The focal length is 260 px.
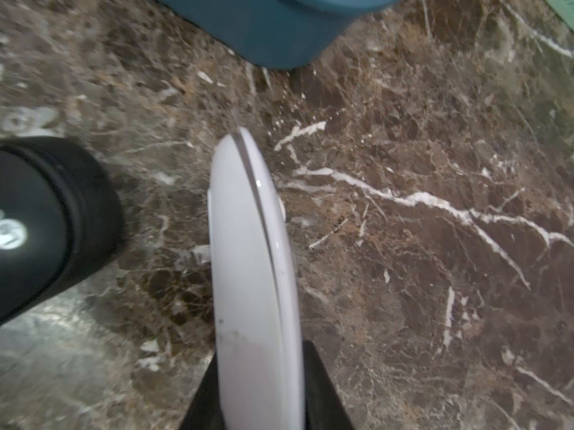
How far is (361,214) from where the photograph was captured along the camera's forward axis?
0.558 ft

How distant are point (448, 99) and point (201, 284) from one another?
0.213m

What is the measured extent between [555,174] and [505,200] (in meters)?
0.073

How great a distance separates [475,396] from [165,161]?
10.39 inches

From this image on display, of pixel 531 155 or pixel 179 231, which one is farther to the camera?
pixel 531 155

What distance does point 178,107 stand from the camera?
0.126 metres

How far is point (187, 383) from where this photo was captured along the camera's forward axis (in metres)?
0.125

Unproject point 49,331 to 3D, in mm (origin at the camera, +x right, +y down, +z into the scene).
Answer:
(-105, 48, 101)

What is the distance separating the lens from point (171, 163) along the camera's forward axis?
0.123 metres

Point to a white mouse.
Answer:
(253, 260)

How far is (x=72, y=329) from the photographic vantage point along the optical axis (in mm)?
105

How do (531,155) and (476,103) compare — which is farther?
(531,155)

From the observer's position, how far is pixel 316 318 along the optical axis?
15.5 cm

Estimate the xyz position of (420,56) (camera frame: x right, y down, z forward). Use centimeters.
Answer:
(9.4, -10.6, 19.4)

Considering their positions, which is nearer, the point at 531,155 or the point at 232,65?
the point at 232,65

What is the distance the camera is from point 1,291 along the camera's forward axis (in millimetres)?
76

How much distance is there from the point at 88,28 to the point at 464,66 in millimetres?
252

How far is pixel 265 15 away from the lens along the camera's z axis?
0.330 ft
